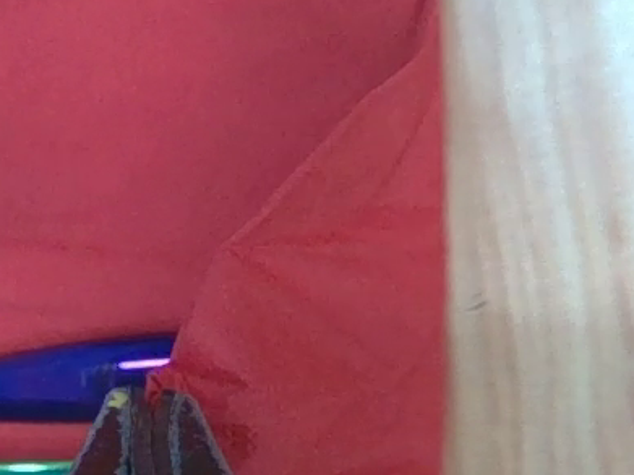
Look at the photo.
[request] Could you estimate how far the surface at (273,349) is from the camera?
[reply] The surface at (273,349) sits about 18.0 cm away.
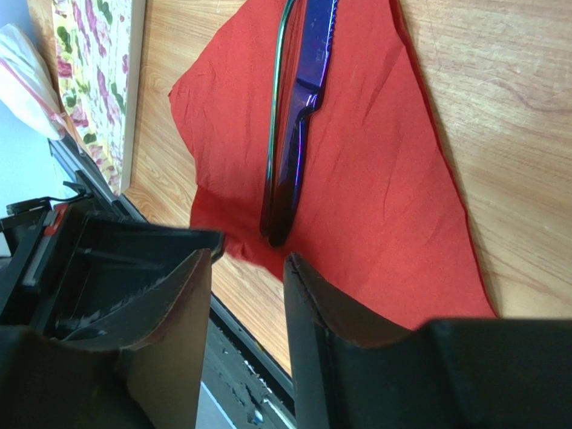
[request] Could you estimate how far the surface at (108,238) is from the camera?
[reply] The surface at (108,238) sits about 22.2 cm away.
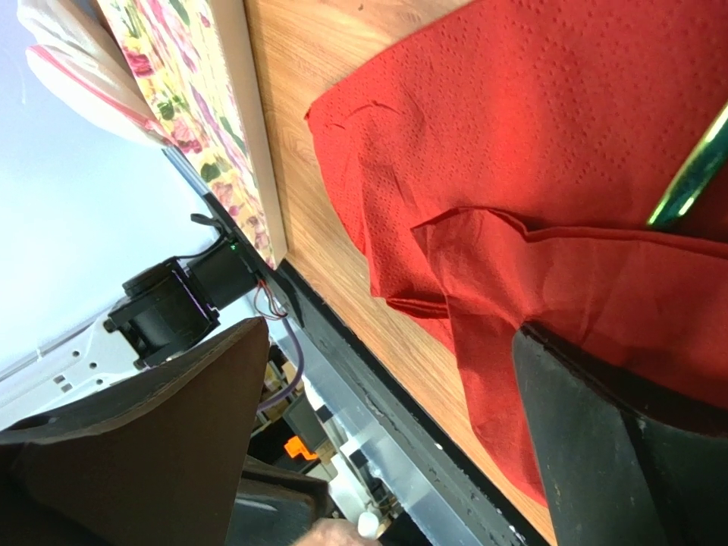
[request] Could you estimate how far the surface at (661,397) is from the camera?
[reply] The surface at (661,397) sits about 8.1 cm away.
